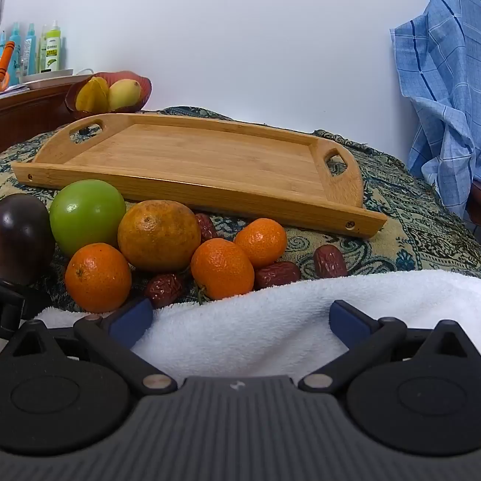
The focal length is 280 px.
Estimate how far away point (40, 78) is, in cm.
47.3
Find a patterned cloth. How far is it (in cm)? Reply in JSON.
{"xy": [421, 236], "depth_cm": 25.2}
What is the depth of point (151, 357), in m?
0.11
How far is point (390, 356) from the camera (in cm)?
7.1
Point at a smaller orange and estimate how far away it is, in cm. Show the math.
Position in the image: (263, 239)
Endpoints: (249, 223), (277, 258)
Apparent size = √((277 - 249)² + (258 - 223)²) = 45 px
True size ≈ 3.0 cm
Distance = focal length × true size / apparent size = 280 × 3.0 / 45 = 18.7 cm
